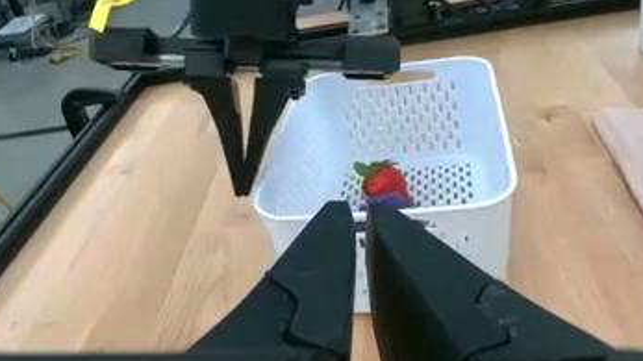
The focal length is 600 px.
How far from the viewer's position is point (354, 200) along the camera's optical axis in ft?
1.56

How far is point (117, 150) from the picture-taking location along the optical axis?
0.65m

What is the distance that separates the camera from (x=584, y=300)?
0.36 meters

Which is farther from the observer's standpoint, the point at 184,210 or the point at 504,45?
the point at 504,45

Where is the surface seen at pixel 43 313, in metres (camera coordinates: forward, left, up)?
(0.444, 0.205, -0.098)

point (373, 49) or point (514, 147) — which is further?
point (514, 147)

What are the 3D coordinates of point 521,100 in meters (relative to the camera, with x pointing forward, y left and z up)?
(0.566, -0.189, 0.076)

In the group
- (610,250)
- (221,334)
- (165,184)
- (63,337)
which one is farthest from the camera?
(165,184)

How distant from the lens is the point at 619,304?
349 millimetres

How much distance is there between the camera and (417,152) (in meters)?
0.50

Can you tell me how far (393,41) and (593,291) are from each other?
188 millimetres

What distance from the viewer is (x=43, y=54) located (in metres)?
3.97

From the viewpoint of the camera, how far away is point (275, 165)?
0.40 m

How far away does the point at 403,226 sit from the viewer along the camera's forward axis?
9.5cm

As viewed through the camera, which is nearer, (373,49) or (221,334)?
(221,334)

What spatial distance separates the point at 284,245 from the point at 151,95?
0.48 m

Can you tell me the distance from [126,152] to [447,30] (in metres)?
0.40

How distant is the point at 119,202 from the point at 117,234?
5.3 cm

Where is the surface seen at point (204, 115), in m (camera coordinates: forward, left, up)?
(0.680, 0.134, 0.074)

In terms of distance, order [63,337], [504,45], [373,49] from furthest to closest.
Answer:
[504,45], [63,337], [373,49]

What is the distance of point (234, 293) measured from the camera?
42.2 centimetres

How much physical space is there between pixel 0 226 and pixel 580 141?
0.51m

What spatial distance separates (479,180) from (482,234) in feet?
0.49
